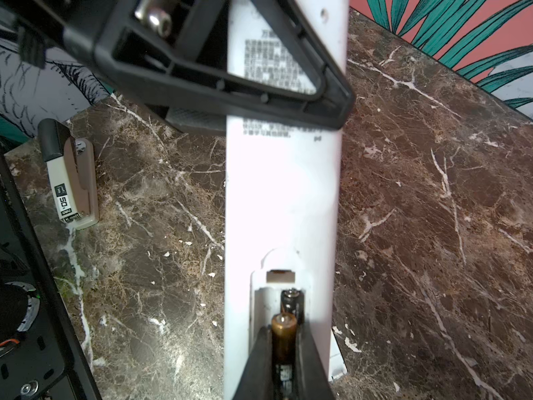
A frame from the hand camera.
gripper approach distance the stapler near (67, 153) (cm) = 26.4
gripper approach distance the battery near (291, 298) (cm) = 0.6
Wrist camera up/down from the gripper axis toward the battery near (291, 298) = up
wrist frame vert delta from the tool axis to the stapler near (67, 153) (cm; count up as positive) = 0.8
